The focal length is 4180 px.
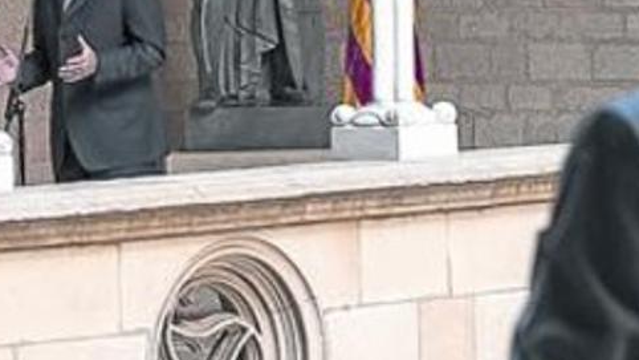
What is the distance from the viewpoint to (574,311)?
311cm

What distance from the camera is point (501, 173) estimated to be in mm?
11739

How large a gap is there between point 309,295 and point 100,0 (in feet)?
3.37

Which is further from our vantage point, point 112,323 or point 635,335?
point 112,323

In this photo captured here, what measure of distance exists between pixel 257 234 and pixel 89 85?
32.1 inches

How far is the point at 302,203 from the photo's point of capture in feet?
36.4

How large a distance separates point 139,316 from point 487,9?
6.32 metres

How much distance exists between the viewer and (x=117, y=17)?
1147 cm

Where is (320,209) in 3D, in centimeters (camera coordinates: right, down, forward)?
(0, 8, 1116)

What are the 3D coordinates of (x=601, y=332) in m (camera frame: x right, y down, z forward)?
(0.21, 0.11, 3.09)

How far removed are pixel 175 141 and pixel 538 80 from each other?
1469mm

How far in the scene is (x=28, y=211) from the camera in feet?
33.5

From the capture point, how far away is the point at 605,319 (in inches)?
122

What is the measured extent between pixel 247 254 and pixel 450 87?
5979 millimetres

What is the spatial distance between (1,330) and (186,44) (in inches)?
268

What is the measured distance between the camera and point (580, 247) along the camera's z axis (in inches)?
122

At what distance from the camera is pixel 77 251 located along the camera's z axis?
411 inches

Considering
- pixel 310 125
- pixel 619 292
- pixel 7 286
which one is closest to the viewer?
pixel 619 292

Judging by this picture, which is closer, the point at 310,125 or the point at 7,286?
the point at 7,286

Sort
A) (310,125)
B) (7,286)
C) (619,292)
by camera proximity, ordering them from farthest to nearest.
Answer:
(310,125) > (7,286) > (619,292)

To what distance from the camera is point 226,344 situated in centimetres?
1113

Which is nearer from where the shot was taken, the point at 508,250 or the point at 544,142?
the point at 508,250

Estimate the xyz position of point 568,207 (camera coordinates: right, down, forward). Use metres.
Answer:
(0.19, 0.02, 3.12)
